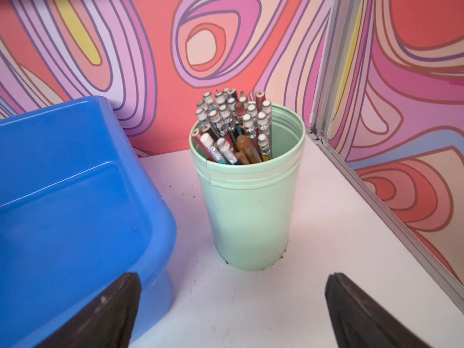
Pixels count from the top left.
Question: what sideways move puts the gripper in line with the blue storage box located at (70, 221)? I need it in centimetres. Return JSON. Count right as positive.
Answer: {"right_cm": -27.2}

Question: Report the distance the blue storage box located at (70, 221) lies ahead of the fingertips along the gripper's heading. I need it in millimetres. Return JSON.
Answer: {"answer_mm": 187}

